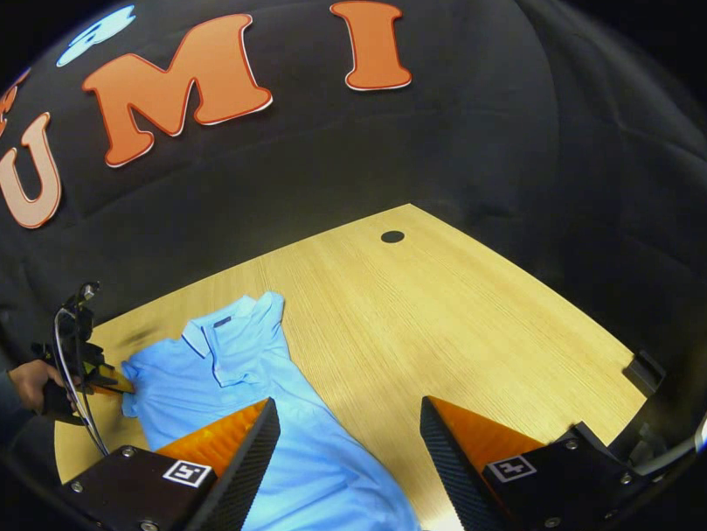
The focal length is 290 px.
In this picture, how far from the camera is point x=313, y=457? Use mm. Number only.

219

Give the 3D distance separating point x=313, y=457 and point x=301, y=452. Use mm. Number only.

15

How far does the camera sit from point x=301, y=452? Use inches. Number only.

8.9

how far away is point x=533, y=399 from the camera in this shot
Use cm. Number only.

23.3

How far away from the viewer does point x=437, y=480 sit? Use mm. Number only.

182

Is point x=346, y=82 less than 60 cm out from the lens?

yep

